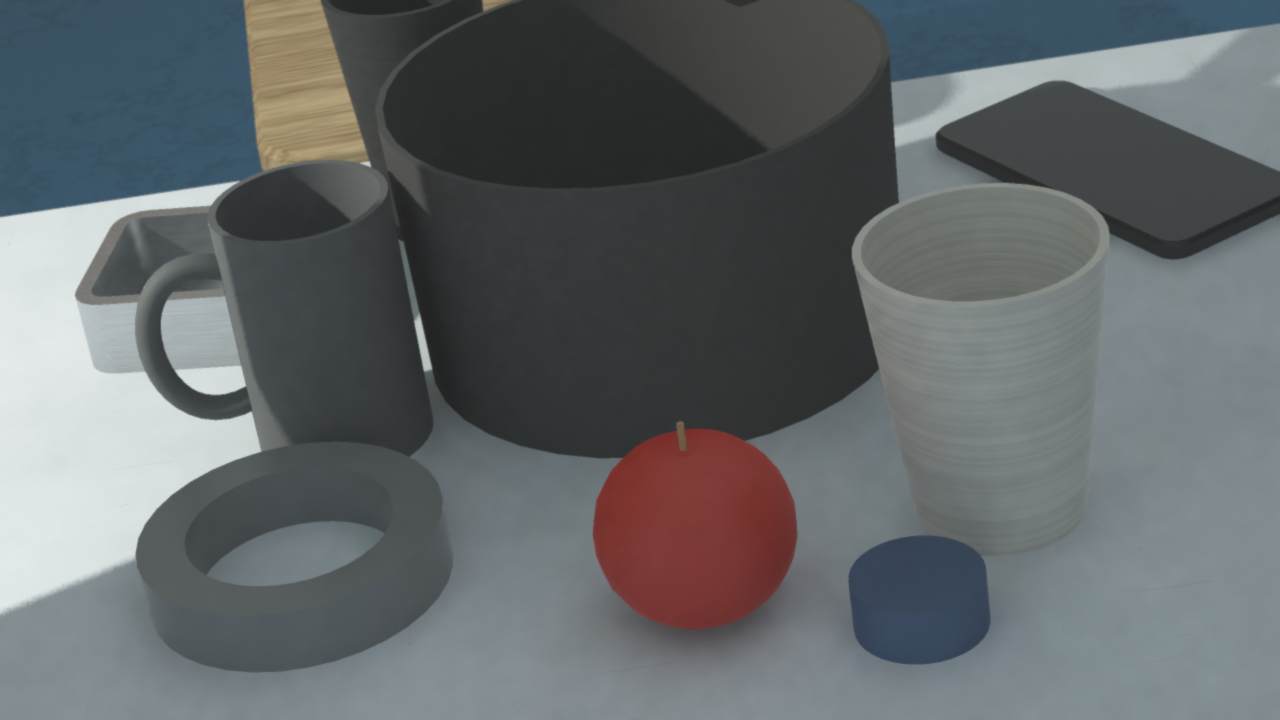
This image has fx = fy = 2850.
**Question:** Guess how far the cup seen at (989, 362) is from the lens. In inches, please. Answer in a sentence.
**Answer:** The photo places the cup seen at (989, 362) at a depth of 37.0 in.

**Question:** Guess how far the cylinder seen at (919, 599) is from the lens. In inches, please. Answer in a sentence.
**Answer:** The photo places the cylinder seen at (919, 599) at a depth of 37.0 in.

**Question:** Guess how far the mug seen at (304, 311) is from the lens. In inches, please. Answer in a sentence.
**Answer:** The photo places the mug seen at (304, 311) at a depth of 41.4 in.

